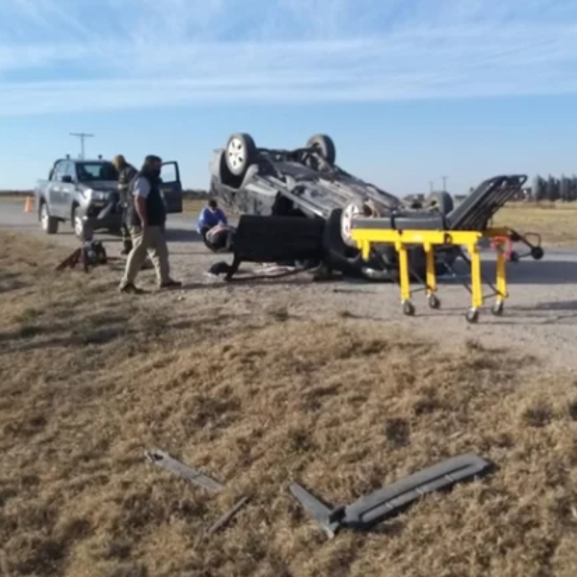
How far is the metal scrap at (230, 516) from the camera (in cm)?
642.6
